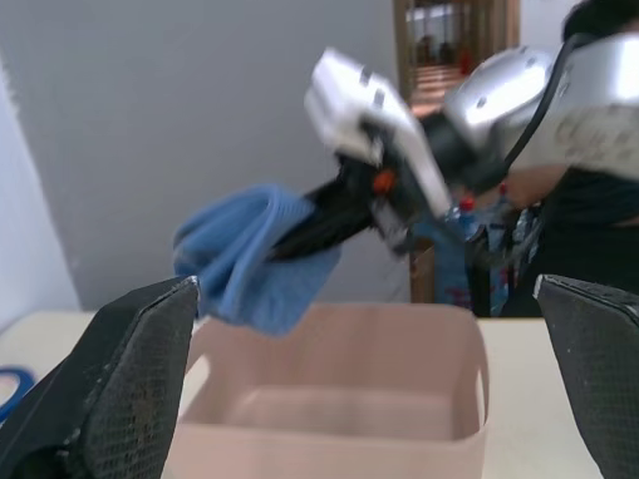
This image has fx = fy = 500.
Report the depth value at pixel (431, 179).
about 262 millimeters
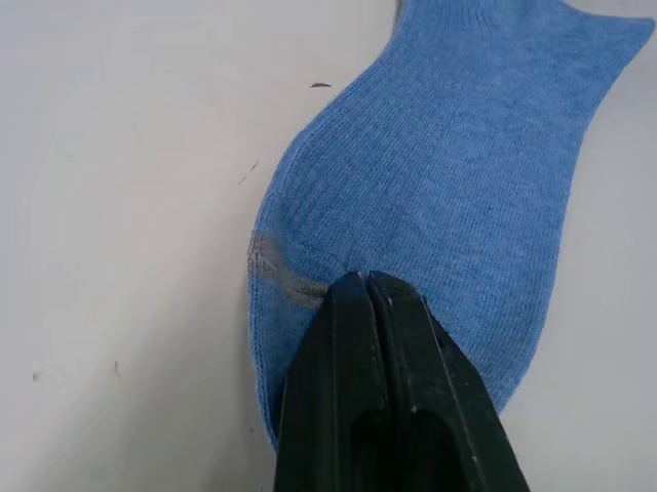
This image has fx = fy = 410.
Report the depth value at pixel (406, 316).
about 71 millimeters
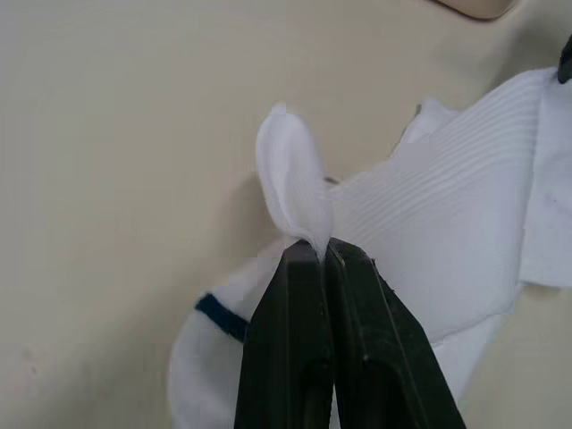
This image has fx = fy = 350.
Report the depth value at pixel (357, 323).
about 62 millimeters
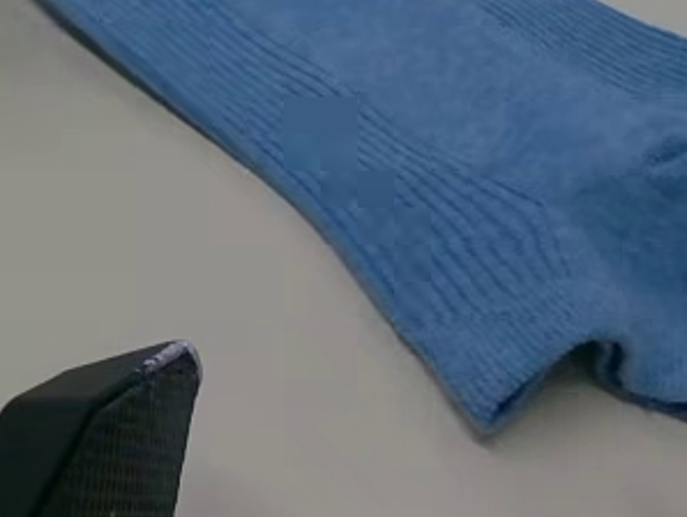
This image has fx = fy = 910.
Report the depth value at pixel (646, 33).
about 246 millimeters
